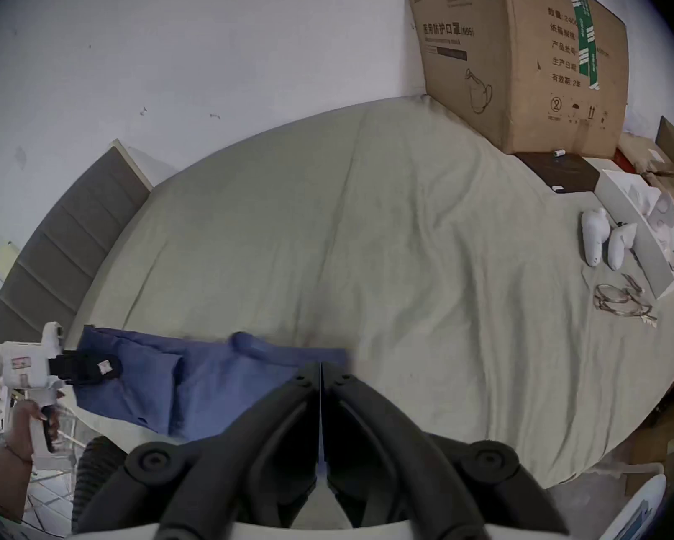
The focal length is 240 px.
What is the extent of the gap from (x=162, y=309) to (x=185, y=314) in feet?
0.278

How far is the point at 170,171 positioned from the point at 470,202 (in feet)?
4.455

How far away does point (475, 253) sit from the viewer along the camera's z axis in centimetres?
30.5

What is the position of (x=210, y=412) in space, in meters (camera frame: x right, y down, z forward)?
(-0.157, 0.183, 0.238)

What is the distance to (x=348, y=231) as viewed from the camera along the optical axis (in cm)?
38.7

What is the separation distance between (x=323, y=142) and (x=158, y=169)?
3.273 ft

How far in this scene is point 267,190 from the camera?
21.57 inches

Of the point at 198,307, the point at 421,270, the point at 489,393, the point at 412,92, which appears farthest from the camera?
the point at 412,92

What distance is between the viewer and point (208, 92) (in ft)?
2.402

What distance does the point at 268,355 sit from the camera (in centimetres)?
27.7

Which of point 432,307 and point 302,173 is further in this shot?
point 302,173

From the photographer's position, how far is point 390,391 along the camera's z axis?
23.2 cm

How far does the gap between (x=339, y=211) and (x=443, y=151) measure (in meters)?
0.302

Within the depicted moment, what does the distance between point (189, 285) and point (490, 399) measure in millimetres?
518

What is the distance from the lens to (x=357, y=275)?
1.089ft

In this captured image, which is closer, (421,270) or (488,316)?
(488,316)

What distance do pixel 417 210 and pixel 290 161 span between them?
0.406 m

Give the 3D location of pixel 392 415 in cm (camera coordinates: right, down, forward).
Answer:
(1.9, 4.7, 6.7)

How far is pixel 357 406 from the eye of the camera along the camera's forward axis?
0.072 metres

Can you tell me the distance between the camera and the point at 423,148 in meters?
0.501

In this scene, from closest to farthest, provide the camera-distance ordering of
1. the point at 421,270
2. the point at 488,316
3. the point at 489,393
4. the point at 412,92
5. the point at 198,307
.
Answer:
1. the point at 489,393
2. the point at 488,316
3. the point at 421,270
4. the point at 198,307
5. the point at 412,92

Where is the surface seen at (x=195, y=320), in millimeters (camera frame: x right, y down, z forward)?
(-243, 89, 356)

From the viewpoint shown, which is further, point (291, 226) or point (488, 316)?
point (291, 226)
